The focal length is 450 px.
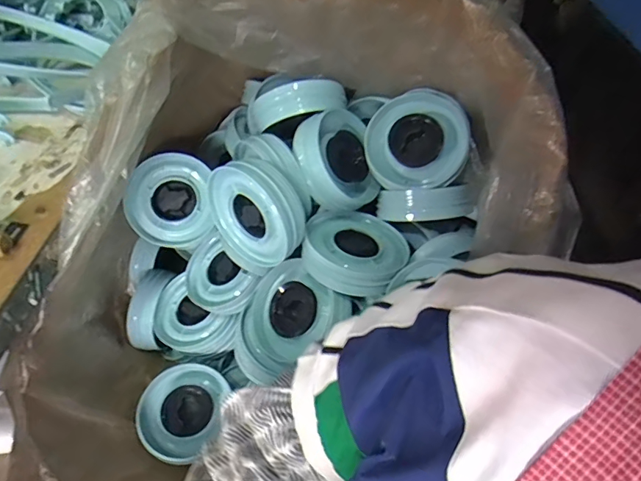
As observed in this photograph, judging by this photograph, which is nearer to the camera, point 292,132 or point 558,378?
point 558,378

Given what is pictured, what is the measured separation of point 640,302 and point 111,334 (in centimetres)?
72.0

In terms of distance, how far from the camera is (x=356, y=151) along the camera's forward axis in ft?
2.007

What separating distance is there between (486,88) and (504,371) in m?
0.456

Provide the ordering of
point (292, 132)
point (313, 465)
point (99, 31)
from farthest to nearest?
point (99, 31) → point (292, 132) → point (313, 465)

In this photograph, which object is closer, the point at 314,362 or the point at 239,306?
the point at 314,362

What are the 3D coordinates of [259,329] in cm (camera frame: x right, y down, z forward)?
(-8.0, 11.9, 60.2)

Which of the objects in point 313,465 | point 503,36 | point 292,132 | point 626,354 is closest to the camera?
point 626,354

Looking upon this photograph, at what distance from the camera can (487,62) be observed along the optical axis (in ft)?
1.625

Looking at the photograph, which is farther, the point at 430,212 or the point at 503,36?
the point at 430,212

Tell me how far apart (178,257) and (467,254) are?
49.9 centimetres

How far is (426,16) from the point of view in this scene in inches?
20.20

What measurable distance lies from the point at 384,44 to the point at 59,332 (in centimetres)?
54.8

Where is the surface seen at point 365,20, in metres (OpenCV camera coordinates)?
(0.059, -0.282, 0.571)

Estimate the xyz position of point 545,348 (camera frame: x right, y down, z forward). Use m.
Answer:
(0.081, 0.039, 0.157)

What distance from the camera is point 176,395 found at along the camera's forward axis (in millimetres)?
666

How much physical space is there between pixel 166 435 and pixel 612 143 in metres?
1.209

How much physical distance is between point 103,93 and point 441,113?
422 millimetres

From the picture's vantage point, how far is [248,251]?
60.2 centimetres

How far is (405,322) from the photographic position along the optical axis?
8.61 inches

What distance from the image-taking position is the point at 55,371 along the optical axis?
1.819ft

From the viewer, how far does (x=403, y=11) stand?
1.724ft

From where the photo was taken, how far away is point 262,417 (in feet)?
1.039
